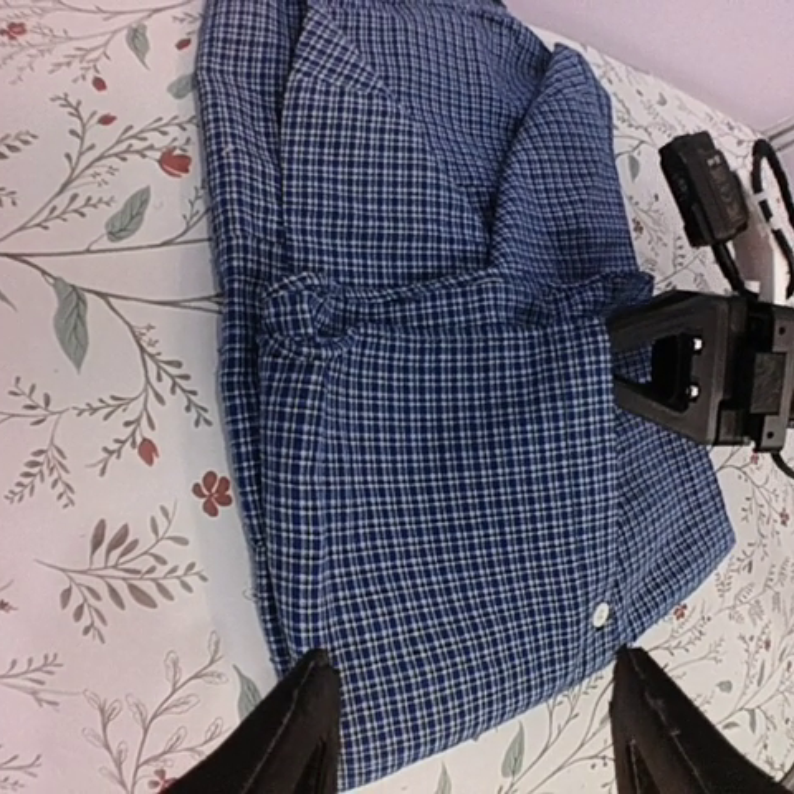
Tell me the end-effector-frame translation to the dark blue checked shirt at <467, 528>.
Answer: Left by 0.4cm, then down by 6.8cm, then forward by 12.6cm
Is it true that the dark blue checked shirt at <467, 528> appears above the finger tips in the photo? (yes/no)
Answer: Yes
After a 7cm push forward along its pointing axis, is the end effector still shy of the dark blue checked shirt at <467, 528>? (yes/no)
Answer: Yes
